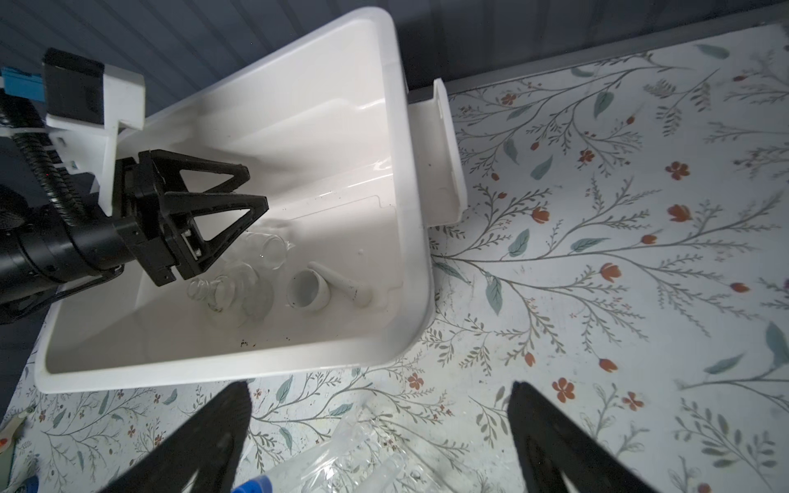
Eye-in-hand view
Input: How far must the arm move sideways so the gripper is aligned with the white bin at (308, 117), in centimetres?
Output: Left: 6.9 centimetres.
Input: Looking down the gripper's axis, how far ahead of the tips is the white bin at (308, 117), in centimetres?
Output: 24.3 centimetres.
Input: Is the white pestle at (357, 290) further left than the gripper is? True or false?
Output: True.
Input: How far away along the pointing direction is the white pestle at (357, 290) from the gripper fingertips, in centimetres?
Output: 20.6 centimetres.
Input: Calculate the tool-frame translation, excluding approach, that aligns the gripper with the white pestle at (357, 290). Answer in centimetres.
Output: Left: 2.3 centimetres; down: 10.9 centimetres.
